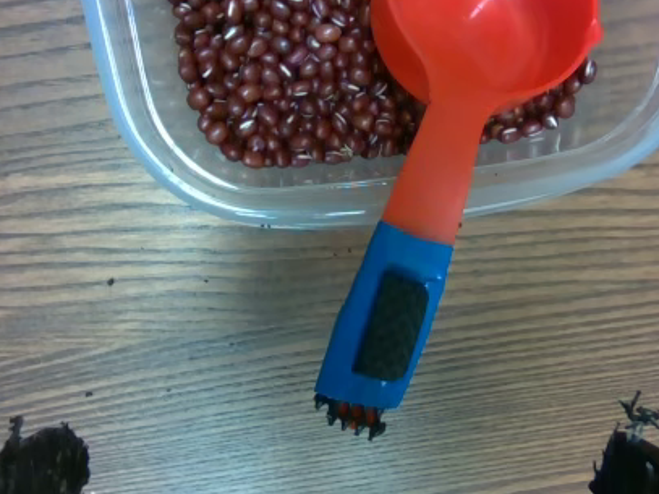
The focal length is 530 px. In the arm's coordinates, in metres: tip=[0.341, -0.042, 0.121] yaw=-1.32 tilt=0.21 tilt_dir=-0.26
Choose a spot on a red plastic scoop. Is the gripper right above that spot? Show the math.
Red plastic scoop: pixel (481, 41)
Going straight down, the gripper lands at: (331, 368)
Offset right in the image ≈ 0.043 m
Offset up in the image ≈ 0.082 m
Image right, in the arm's axes = (cos(yaw), sin(yaw)) = (cos(-1.32), sin(-1.32)) = (0.248, -0.969)
Image up, in the arm's axes = (-sin(yaw), cos(yaw)) = (0.969, 0.248)
Move = offset right × image right + offset up × image up = 0.043 × (0.248, -0.969) + 0.082 × (0.969, 0.248) = (0.090, -0.021) m
Goal = tip + move = (0.341, -0.042) + (0.090, -0.021) = (0.431, -0.063) m
Length of the move = √(0.090² + (-0.021)²) = 0.092 m
Lined up (within 0.02 m)? 0.092 ≥ 0.02, so no
